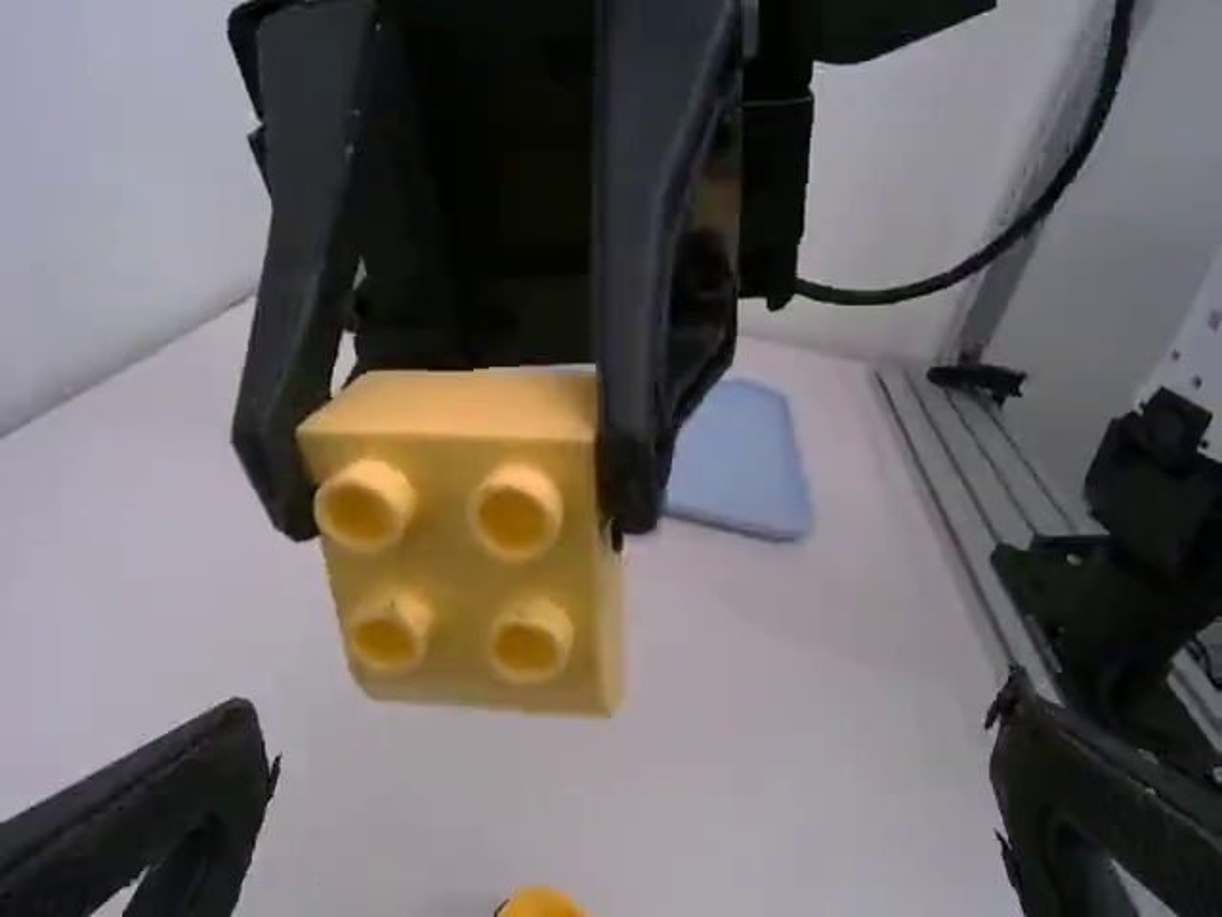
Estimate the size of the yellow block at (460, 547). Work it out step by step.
True span ≈ 3.9 cm
Opposite edges: (457, 374), (463, 704)
Apparent span = √((463 − 457)² + (704 − 374)²) = 330 px
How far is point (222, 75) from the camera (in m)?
0.64
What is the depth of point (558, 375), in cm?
8.8
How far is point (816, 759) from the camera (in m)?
0.40
